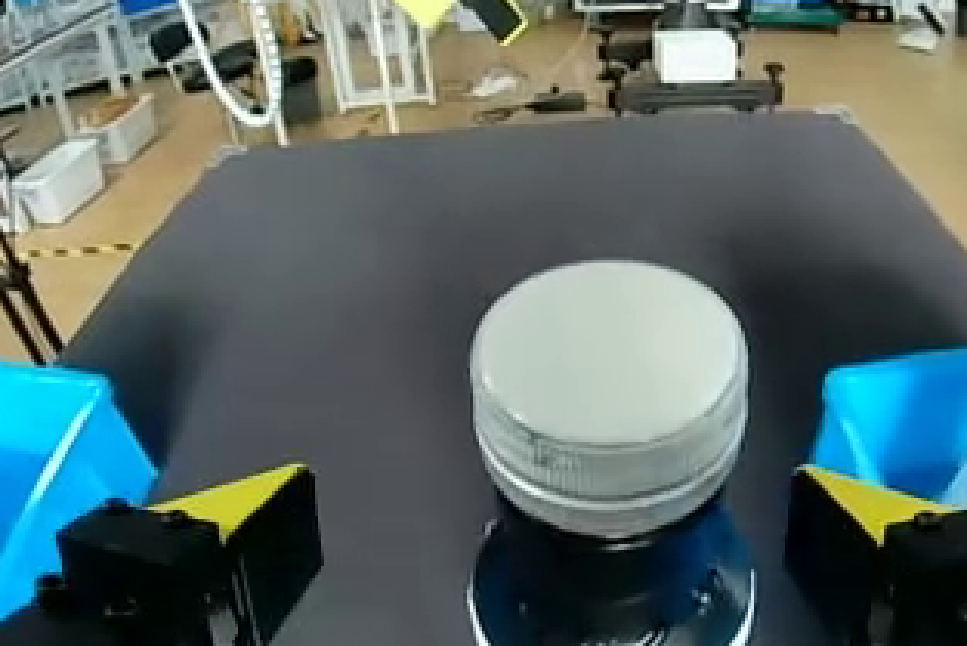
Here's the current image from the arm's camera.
1. Verify: width of the cap at column 607, row 369 > 2 cm? (Y/N)
Y.
2. Where along the depth axis is the cap at column 607, row 369, counting from the camera? Give it in centimetres.
8.5
